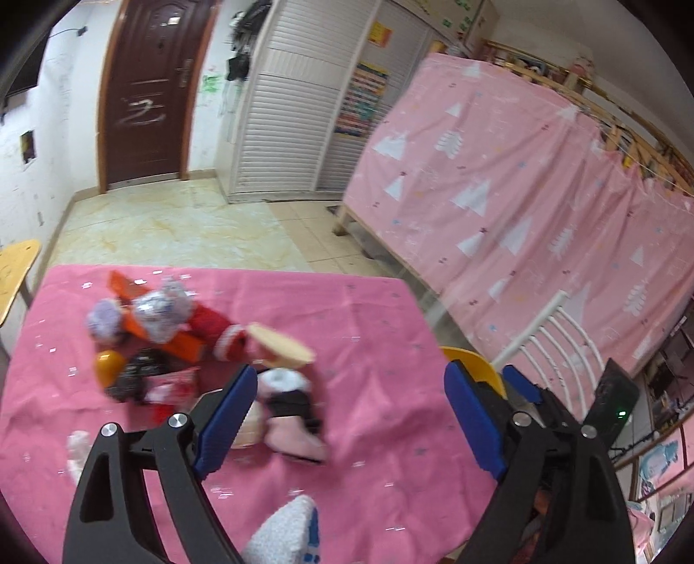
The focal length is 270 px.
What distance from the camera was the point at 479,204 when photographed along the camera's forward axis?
3.851 ft

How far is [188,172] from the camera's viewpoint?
1938 millimetres

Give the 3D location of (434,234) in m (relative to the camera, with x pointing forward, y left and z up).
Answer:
(1.354, -0.462, 0.333)

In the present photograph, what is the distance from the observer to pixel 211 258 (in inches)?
54.68

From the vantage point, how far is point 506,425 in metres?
0.07

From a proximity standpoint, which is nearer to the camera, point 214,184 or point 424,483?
point 424,483

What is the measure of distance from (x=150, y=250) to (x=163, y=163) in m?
1.13

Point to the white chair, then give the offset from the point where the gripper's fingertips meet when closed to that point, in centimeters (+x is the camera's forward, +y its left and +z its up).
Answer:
(557,330), offset (35.9, -49.7, -4.7)

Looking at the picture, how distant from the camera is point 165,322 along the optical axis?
0.18 meters

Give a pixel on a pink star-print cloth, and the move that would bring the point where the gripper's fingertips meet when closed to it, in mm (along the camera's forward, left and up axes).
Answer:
(373, 356), offset (181, -30, -37)

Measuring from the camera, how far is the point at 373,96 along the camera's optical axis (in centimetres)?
181.6

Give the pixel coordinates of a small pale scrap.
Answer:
(76, 447)

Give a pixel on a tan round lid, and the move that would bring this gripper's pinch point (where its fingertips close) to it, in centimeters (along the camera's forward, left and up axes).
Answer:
(282, 347), offset (10.6, 6.0, -1.2)

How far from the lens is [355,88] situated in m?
1.67

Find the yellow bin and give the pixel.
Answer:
(471,365)

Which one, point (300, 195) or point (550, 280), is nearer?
point (550, 280)

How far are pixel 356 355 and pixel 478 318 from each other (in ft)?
3.62

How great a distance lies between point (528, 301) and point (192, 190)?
8.191ft

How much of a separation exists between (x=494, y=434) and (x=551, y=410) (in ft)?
0.76

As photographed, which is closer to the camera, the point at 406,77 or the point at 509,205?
the point at 509,205

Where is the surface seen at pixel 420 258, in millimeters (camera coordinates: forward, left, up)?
(1426, -398, 206)

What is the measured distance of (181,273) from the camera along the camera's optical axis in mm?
296
